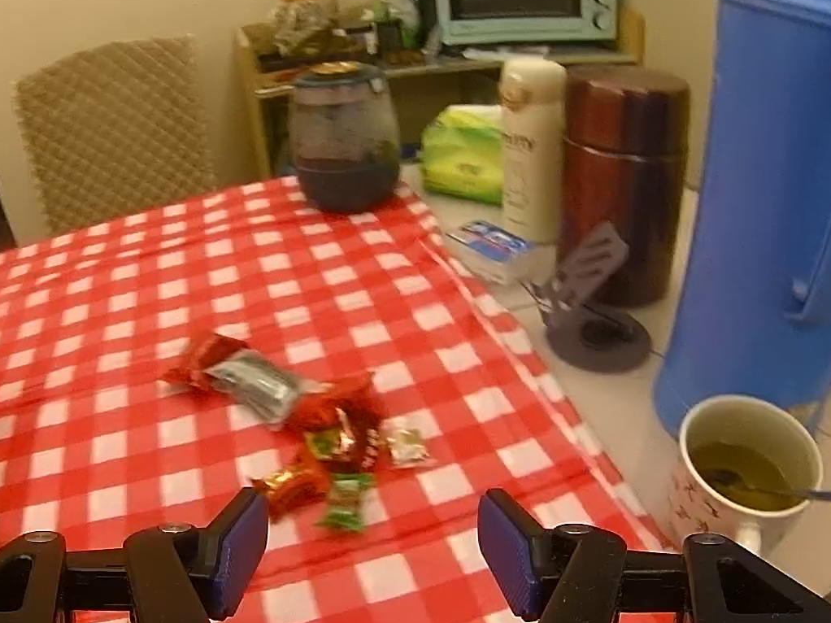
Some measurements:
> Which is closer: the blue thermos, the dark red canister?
blue thermos
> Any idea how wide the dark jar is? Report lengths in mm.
126
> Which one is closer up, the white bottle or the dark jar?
white bottle
